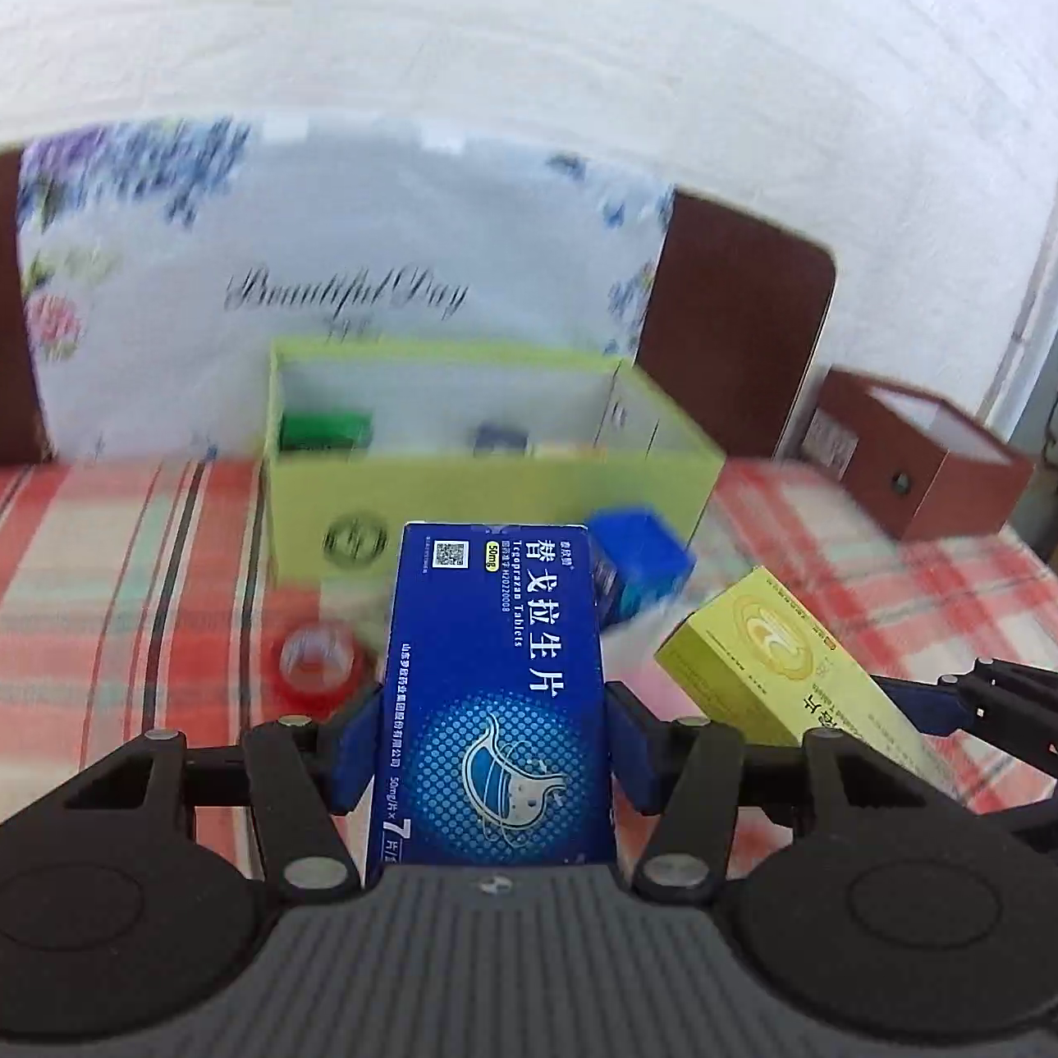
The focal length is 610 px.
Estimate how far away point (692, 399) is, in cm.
52.8
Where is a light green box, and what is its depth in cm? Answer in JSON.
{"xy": [340, 507], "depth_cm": 30.9}
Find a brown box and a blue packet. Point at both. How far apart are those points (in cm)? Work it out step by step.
Brown box: pixel (901, 448), depth ≈ 48.8 cm
Blue packet: pixel (491, 767), depth ≈ 12.2 cm
Offset in the image plane ≈ 41.9 cm
Depth offset = 48.8 − 12.2 = 36.6 cm
Straight-line distance = √(offset in the image plane² + depth offset²) = √(41.9² + 36.6²) = 55.6 cm
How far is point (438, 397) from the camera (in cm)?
45.1
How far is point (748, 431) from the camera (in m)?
0.57
